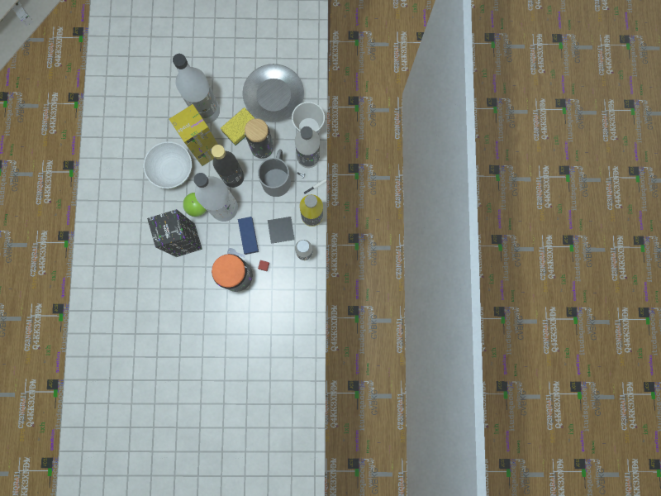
Input: Distance of the box at column 194, row 134 from the lens? Give it in metres. No need to be exact.
Output: 1.3
Input: Depth order question: does the sponge at column 237, row 126 come after the point at column 35, row 264 going away from the camera? (yes/no)
Output: no
Input: Can you measure the point at column 436, row 201 to the box at column 194, row 134? Give it in metres. No need to be exact.
Output: 0.8
